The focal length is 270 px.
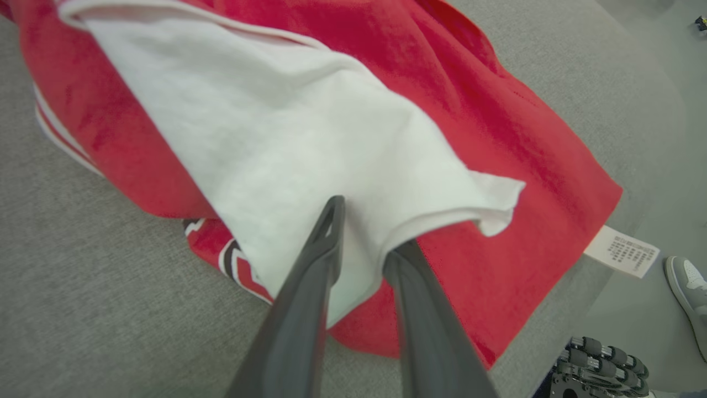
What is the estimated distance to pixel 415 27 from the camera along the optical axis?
14.9cm

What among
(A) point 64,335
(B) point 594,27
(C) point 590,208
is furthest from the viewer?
(B) point 594,27

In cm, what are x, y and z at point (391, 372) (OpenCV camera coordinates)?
(1.7, 8.5, 12.3)

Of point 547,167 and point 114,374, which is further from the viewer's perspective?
point 547,167

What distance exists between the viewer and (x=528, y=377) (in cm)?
15.2

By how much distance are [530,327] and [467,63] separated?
0.167 meters

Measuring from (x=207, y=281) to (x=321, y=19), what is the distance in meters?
0.134

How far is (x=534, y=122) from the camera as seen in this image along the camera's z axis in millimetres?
171

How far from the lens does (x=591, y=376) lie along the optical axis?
0.320 meters

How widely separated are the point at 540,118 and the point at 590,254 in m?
0.091

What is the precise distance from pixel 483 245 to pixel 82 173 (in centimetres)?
20.2

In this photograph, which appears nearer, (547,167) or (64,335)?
(64,335)

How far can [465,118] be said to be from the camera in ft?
0.572

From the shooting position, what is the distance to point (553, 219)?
166mm

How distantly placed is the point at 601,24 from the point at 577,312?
14.43 inches

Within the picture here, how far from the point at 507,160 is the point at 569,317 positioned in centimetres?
11.4

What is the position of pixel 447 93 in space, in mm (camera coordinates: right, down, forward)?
(58, -60, 167)

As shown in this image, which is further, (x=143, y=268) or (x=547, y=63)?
(x=547, y=63)

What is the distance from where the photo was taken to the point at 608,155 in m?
0.228

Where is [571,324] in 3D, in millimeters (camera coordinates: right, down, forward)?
(147, 91, 175)

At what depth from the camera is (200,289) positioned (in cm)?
11.2

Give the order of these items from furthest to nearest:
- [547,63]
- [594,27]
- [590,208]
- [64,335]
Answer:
[594,27], [547,63], [590,208], [64,335]

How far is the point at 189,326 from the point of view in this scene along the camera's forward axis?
0.107 metres
